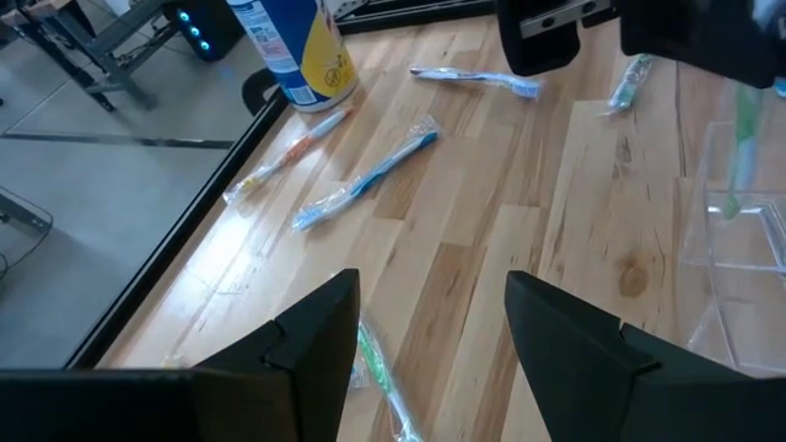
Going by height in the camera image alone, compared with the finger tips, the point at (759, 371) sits lower.
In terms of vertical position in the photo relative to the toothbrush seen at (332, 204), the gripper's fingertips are further down.
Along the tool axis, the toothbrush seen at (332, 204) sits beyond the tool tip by 316 mm.
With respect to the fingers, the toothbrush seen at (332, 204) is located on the left.
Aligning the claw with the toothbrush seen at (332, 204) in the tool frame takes 80 mm left and 72 mm down.
